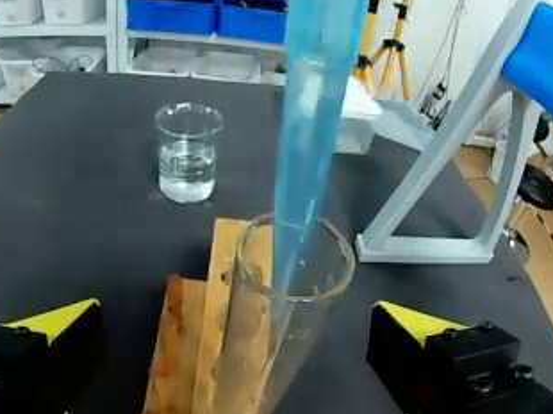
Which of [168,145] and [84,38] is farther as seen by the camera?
[84,38]

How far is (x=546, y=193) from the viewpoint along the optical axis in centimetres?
136.8

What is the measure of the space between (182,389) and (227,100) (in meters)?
0.458

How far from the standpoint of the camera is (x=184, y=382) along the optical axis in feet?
0.720

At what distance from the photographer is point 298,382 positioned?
0.251 m

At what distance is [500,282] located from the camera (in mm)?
353

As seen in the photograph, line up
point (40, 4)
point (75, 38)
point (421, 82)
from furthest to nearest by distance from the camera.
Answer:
point (421, 82) > point (75, 38) > point (40, 4)

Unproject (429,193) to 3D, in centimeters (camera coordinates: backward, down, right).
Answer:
(-46.2, -1.4, 19.9)

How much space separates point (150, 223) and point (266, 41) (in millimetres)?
1459

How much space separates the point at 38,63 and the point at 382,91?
1.877 metres

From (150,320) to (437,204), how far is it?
1.179 ft

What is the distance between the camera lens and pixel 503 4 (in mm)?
2006

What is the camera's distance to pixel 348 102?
18.77 inches

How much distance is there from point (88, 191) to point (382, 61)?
6.896 ft

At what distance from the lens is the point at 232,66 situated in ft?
6.286

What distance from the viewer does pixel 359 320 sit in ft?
0.985

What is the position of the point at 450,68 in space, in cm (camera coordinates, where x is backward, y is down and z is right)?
(-231.1, -93.0, 124.0)

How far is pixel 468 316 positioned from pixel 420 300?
54 mm

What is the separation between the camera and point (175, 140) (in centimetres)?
32.6

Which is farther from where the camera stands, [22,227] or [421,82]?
[421,82]

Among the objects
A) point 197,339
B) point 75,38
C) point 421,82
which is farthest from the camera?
point 421,82

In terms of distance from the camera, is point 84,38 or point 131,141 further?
point 84,38

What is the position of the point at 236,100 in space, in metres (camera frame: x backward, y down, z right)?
(-0.577, -0.168, -0.062)
